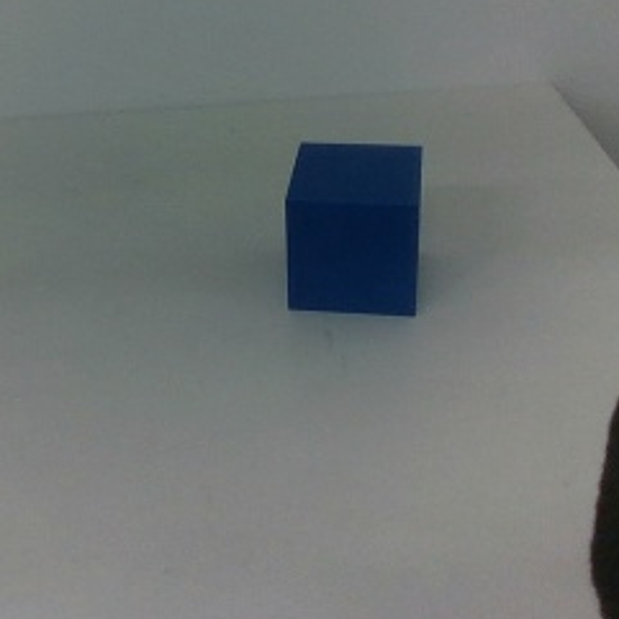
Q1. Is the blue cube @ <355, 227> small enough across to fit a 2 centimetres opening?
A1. no

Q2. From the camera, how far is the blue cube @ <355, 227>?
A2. 44.1 centimetres

